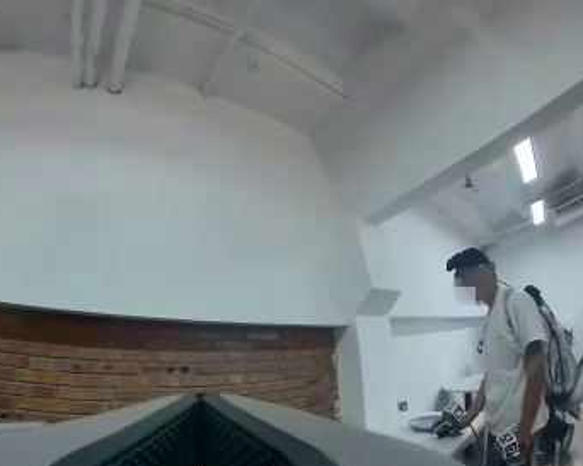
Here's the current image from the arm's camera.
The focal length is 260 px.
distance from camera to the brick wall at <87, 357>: 0.8 m.
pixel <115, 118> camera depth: 1.2 m.
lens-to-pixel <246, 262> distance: 1.4 m.
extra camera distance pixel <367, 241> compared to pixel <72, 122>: 0.8 m.
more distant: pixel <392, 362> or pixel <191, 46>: Pixel <392, 362>.
